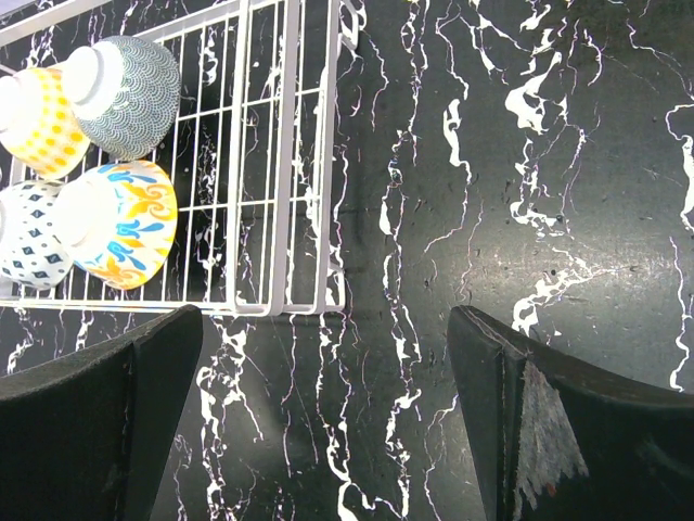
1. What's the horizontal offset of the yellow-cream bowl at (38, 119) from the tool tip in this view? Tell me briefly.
I'd say 11.2 inches to the left.
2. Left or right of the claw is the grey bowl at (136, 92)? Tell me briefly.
Pretty sure it's left.
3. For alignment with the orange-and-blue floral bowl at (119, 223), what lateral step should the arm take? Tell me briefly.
From here, 6.8 inches to the left.
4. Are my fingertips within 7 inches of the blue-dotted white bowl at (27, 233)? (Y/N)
N
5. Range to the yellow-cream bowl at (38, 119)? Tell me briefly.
It's roughly 15.9 inches from the lens.
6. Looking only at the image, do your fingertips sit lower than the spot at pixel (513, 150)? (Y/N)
Y.
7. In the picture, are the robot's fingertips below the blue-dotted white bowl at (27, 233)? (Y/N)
Y.
